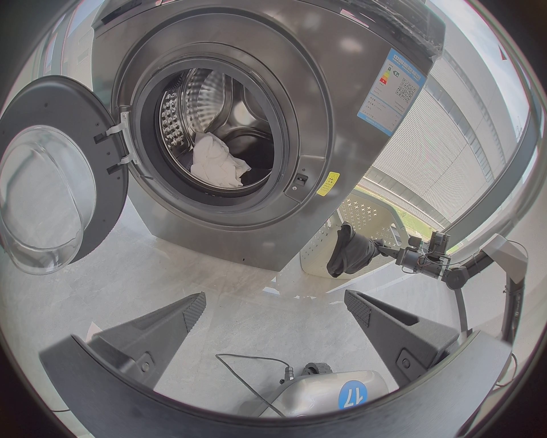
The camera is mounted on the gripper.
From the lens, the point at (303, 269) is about 0.66 m away.
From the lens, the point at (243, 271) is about 0.60 m away.
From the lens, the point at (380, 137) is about 0.18 m away.
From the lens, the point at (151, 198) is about 0.35 m away.
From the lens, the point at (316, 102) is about 0.17 m away.
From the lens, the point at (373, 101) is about 0.14 m away.
